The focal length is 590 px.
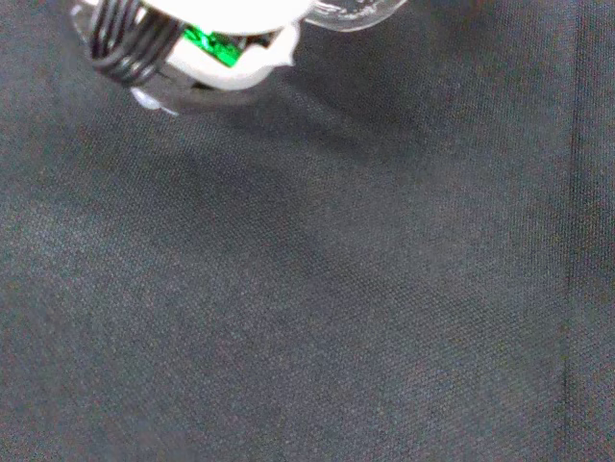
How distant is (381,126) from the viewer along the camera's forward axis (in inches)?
5.68

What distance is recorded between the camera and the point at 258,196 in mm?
133

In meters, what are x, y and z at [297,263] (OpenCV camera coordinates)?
(-0.003, 0.007, 0.128)

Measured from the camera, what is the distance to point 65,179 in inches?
5.11

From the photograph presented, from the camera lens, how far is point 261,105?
5.62 inches

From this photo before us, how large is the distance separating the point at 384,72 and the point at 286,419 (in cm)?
8.8

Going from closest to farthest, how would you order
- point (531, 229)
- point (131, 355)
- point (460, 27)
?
point (131, 355), point (531, 229), point (460, 27)

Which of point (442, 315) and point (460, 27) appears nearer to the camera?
point (442, 315)

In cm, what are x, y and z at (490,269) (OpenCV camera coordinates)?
(4.1, 0.9, 13.3)

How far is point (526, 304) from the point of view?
13.1 cm

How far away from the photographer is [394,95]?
148mm

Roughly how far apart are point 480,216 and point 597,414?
48mm

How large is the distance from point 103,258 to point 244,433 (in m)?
0.05

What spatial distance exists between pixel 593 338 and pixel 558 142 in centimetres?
4.9

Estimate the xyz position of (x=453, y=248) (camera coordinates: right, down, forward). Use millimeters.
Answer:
(33, 4, 134)

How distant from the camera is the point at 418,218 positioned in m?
0.14

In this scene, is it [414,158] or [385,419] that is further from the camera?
[414,158]

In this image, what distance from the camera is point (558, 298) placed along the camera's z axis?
132 millimetres

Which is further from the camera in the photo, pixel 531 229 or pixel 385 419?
pixel 531 229

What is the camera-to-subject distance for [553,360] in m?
0.13

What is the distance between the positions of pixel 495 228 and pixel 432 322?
0.093 ft

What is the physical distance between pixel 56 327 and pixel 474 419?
3.38 inches

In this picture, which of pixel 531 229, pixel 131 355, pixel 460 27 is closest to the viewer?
pixel 131 355
